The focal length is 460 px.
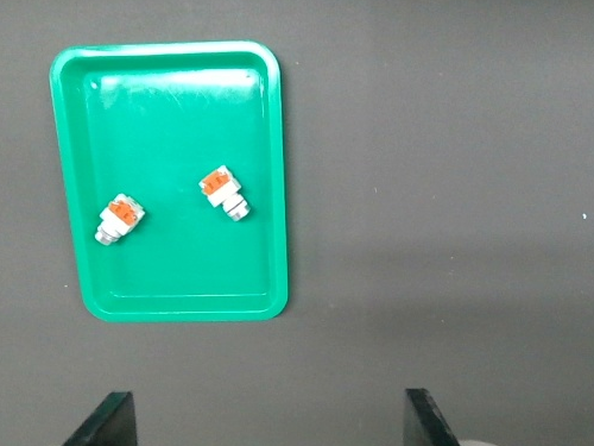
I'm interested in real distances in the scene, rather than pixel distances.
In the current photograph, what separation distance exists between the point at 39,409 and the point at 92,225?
0.30 m

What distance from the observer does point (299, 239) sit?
0.59 m

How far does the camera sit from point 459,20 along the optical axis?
1.744 ft

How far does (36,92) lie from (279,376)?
47.5 centimetres

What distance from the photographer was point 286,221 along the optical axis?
584mm

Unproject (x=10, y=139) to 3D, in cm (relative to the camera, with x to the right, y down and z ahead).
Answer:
(-35.7, -10.3, 57.7)

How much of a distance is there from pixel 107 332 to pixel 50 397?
0.461ft

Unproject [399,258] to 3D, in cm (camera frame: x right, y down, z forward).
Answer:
(13.1, 4.6, 58.7)

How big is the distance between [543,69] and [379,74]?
0.19 m

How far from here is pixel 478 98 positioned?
21.52 inches

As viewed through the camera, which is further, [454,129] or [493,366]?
[493,366]

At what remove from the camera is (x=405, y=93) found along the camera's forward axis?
549 mm

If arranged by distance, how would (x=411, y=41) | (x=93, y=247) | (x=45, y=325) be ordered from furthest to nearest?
1. (x=45, y=325)
2. (x=93, y=247)
3. (x=411, y=41)

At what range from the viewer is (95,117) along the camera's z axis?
1.859ft

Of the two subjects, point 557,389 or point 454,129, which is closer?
point 454,129

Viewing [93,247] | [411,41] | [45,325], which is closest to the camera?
[411,41]

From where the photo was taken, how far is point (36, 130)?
573mm

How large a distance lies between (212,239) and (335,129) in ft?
0.68

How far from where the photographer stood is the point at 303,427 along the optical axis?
641mm

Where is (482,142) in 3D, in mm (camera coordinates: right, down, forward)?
(224, -97, 556)

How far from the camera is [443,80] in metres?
0.54

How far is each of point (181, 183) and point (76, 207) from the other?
129 millimetres
